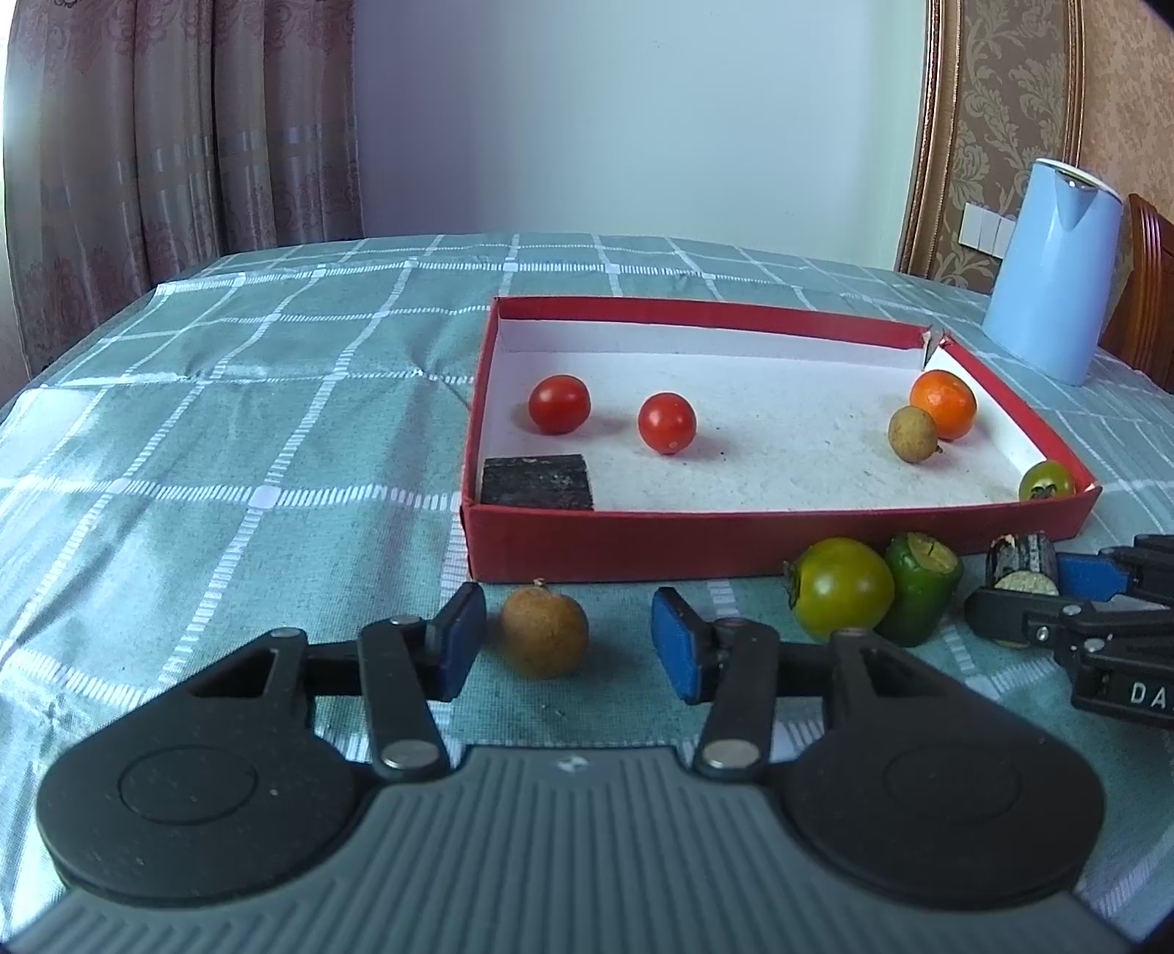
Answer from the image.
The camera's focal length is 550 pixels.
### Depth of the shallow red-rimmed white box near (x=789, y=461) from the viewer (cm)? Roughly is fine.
about 25 centimeters

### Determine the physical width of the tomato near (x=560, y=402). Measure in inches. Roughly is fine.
about 1 inch

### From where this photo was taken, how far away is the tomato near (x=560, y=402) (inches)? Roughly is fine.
about 10 inches

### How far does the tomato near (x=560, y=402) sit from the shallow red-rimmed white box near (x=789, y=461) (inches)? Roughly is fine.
about 4 inches

